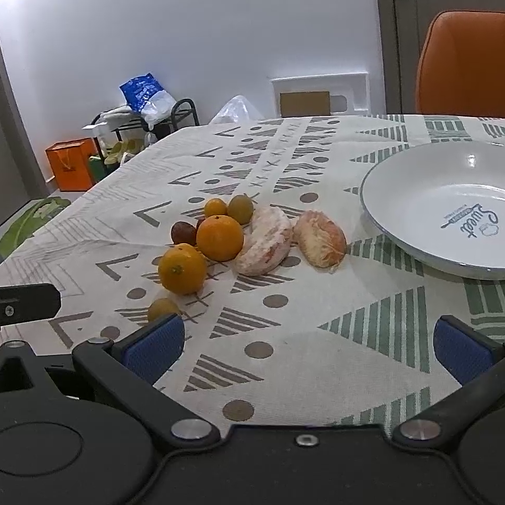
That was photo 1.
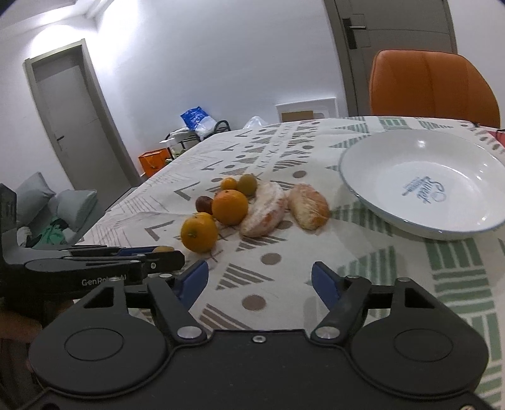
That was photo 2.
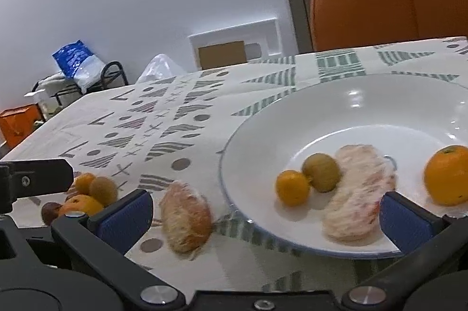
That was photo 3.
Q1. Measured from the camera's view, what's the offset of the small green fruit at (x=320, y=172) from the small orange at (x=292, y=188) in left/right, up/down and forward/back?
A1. Right: 0.019 metres, up: 0.009 metres, forward: 0.005 metres.

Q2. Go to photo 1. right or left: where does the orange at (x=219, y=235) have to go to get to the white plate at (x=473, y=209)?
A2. Right.

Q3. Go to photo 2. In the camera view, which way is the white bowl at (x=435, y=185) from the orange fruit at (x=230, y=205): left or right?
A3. Right.

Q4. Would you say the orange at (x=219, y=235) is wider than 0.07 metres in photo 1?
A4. Nope.

